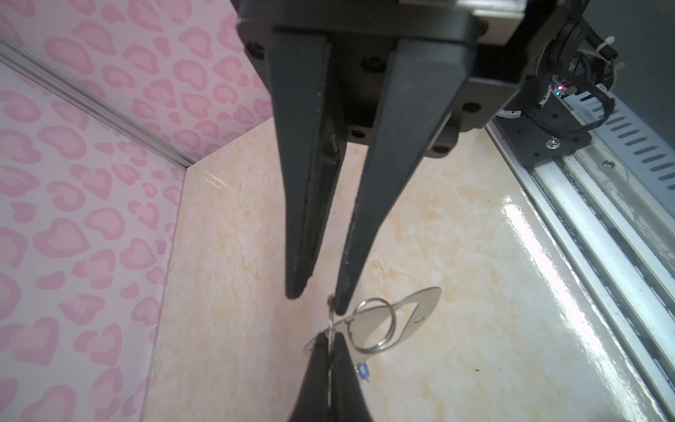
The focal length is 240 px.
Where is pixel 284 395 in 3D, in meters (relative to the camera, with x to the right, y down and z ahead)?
(-0.063, 0.249, 0.342)

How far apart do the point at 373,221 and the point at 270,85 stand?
0.165 feet

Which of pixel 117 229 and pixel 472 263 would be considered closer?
pixel 472 263

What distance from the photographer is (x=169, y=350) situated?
0.48 metres

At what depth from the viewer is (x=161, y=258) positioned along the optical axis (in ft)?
1.98

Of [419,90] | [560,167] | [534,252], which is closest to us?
[419,90]

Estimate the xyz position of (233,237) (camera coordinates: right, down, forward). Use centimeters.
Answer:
(-20.3, 5.3, 51.2)

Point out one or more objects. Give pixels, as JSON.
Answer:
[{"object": "blue key", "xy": [362, 371]}, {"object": "keyring", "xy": [424, 310]}, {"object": "split ring", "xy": [373, 325]}]

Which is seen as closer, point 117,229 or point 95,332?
point 95,332

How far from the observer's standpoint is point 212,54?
53.2cm

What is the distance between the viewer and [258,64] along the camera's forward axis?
0.09 metres

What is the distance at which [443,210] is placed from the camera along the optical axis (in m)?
0.34

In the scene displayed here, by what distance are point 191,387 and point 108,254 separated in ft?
1.05

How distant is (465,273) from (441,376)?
4.56 inches

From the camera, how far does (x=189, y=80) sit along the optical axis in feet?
1.86

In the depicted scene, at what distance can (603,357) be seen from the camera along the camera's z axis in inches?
8.77

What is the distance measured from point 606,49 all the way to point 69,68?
93.4 cm

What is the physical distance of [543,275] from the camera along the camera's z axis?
26.3 centimetres
